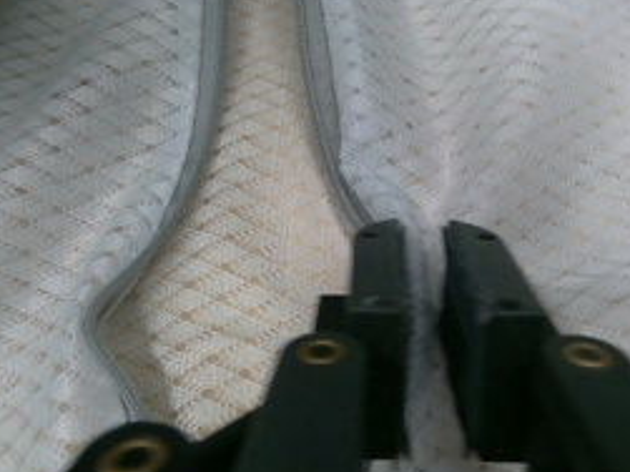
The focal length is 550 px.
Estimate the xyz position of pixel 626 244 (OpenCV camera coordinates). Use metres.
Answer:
(0.068, 0.002, 0.113)

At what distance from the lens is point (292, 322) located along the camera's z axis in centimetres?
10.9

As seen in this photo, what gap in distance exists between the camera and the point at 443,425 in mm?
88

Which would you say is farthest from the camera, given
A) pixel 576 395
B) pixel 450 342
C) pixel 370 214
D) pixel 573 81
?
pixel 573 81

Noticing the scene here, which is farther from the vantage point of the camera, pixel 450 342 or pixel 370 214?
pixel 370 214

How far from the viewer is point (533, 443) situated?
70 mm

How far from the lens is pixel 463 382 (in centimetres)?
7.7

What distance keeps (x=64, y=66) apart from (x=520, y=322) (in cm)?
11.6

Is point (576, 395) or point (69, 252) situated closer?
point (576, 395)

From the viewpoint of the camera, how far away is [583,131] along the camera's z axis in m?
0.125

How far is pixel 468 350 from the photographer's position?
0.075m

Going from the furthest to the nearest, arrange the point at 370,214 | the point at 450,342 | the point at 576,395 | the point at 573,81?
the point at 573,81, the point at 370,214, the point at 450,342, the point at 576,395

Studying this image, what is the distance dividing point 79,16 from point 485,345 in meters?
0.130

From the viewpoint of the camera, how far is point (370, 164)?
0.115m

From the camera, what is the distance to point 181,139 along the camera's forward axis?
12.5 centimetres

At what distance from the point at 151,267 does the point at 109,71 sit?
0.156ft

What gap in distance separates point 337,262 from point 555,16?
89mm

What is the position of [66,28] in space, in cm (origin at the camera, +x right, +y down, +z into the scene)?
(-6.2, -5.2, 14.1)

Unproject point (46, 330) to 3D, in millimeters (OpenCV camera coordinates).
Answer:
(-49, 17, 105)

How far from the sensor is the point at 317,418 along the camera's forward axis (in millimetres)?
59

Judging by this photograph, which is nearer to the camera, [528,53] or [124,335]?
[124,335]

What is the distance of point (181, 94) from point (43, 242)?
4.4cm

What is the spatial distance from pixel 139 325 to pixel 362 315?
53 mm
